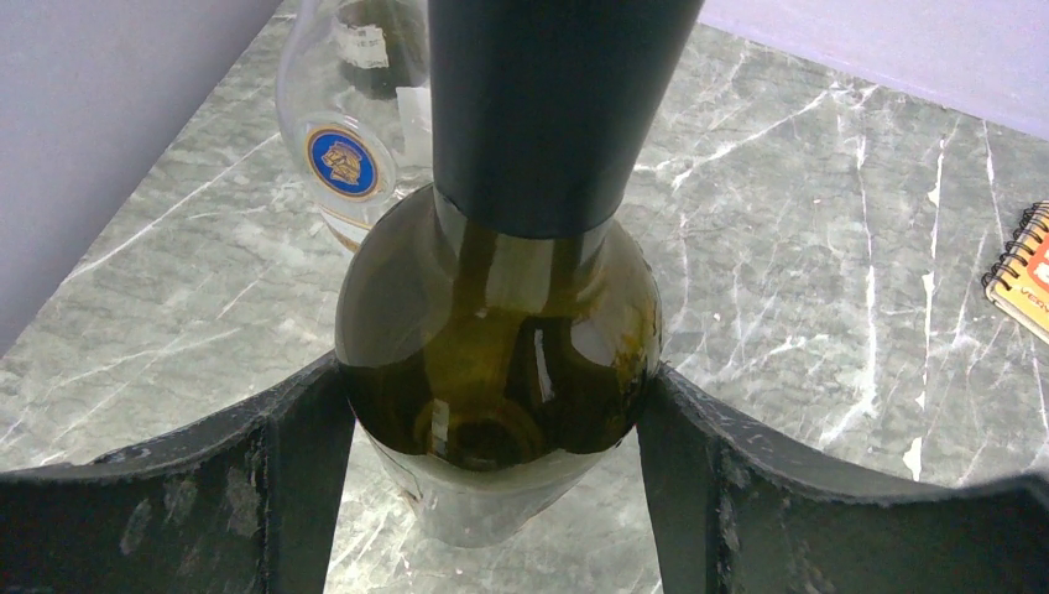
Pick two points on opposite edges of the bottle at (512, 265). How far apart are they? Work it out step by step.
Physical size: about 6.3 cm
Opposite edges: (361, 247), (654, 282)
Size in the image = sqrt((654 - 361)^2 + (282 - 247)^2) = 295 px
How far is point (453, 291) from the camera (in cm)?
9.4
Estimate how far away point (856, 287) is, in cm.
34.6
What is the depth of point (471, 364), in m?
0.097
